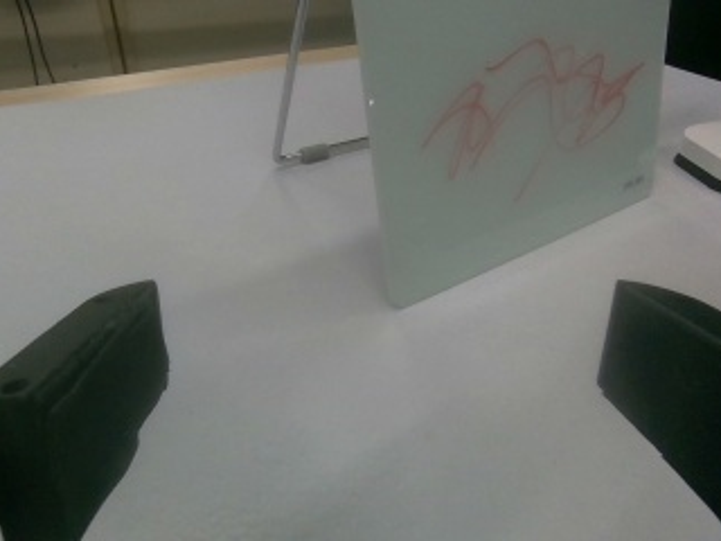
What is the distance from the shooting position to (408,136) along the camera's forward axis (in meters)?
0.206

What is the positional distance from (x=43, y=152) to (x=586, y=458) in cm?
36.5

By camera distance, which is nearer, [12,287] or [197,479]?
[197,479]

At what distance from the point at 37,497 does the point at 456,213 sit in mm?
202

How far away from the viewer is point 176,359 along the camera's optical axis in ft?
0.644

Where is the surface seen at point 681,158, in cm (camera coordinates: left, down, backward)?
(-23.2, -8.1, -36.6)

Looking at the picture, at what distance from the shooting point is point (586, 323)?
23.2cm

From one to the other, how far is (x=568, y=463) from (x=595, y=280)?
113 millimetres

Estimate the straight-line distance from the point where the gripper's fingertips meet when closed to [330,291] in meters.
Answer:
0.123

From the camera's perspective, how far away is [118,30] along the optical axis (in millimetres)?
1289

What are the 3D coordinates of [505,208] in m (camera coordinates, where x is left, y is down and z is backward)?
(-0.073, -0.031, -0.252)

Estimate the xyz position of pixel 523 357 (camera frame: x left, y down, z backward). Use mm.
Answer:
(-69, 37, -213)

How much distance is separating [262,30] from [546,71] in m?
1.481

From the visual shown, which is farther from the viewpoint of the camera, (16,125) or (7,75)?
(7,75)

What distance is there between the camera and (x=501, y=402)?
0.639ft

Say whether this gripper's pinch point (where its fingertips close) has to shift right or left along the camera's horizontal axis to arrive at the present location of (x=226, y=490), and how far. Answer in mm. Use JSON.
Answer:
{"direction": "left", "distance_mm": 47}

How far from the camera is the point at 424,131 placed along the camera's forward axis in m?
0.210

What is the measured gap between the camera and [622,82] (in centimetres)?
28.1

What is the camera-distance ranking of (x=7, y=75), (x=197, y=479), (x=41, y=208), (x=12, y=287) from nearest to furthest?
(x=197, y=479), (x=12, y=287), (x=41, y=208), (x=7, y=75)

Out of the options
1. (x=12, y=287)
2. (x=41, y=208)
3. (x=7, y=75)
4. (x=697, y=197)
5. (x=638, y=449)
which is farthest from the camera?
(x=7, y=75)

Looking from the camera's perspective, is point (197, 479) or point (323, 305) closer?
point (197, 479)

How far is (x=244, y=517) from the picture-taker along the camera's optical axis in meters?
0.152

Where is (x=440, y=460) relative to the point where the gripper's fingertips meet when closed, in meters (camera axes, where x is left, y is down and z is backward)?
(-0.025, 0.059, -0.059)

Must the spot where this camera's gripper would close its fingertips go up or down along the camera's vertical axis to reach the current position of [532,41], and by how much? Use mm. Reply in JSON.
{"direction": "up", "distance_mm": 115}

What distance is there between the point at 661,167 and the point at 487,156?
206 millimetres

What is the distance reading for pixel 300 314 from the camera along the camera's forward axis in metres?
0.222

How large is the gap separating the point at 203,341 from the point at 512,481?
13.0 cm
